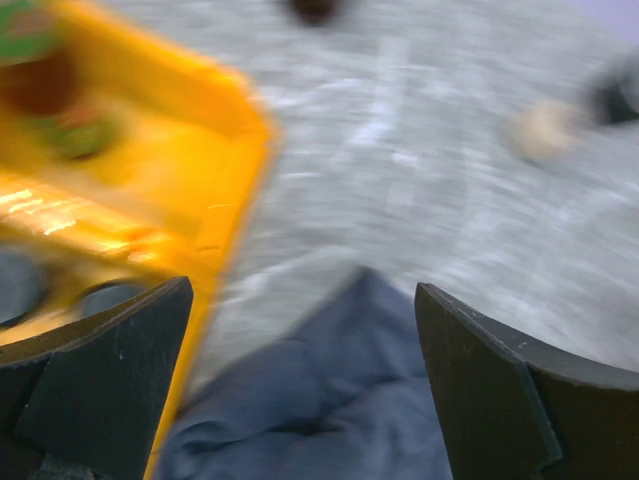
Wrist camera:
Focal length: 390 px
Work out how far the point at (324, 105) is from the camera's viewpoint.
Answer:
Around 35.7 cm.
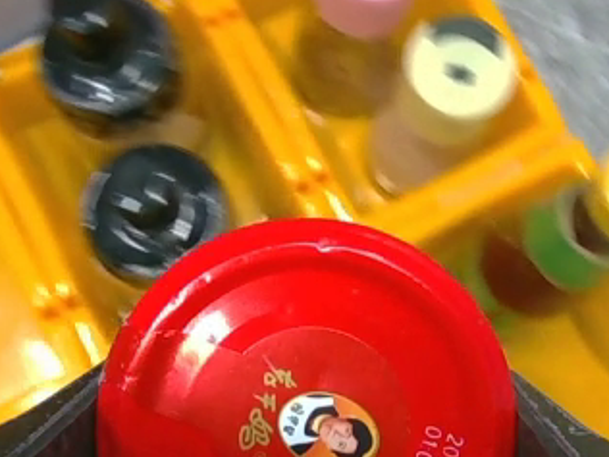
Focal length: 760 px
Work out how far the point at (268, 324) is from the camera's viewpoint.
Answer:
Around 11.4 cm.
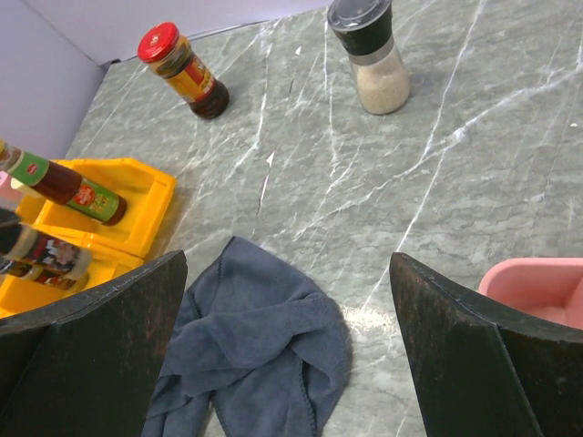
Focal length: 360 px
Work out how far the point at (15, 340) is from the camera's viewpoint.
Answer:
Around 6.3 cm.
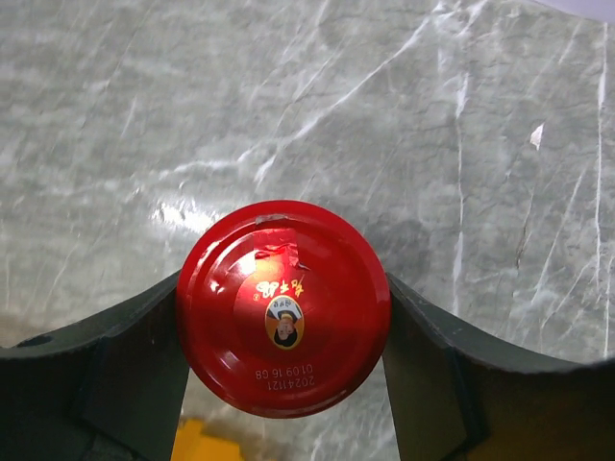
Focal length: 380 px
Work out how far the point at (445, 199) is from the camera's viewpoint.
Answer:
Around 25.3 cm.
